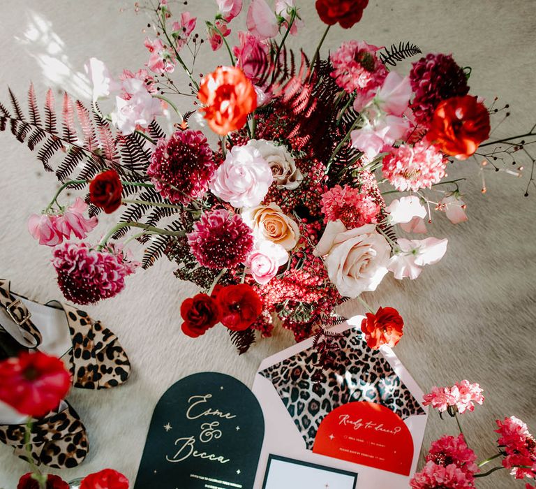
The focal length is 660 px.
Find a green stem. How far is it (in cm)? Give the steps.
Location: (141, 227)
Opposite edges: (100, 239), (185, 231)
Span in pixels = sqrt((185 - 100)**2 + (239 - 231)**2) = 85 px
Physical span ~ 7.1 cm
Depth = focal length * physical span / span in pixels = 660 * 7.1 / 85 = 55.1 cm
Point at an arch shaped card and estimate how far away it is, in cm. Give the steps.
Location: (204, 436)
Opposite edges: (134, 488), (252, 395)
Span in pixels = sqrt((252 - 134)**2 + (488 - 395)**2) = 150 px
Physical span ~ 16.7 cm
Depth = focal length * physical span / span in pixels = 660 * 16.7 / 150 = 73.5 cm
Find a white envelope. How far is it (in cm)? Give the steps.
Location: (301, 436)
Opposite edges: (261, 405), (427, 409)
Span in pixels = sqrt((427 - 261)**2 + (409 - 405)**2) = 166 px
Physical span ~ 18.3 cm
Depth = focal length * physical span / span in pixels = 660 * 18.3 / 166 = 72.8 cm
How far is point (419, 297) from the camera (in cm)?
76.0
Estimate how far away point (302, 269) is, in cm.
62.1
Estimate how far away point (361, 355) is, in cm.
73.1
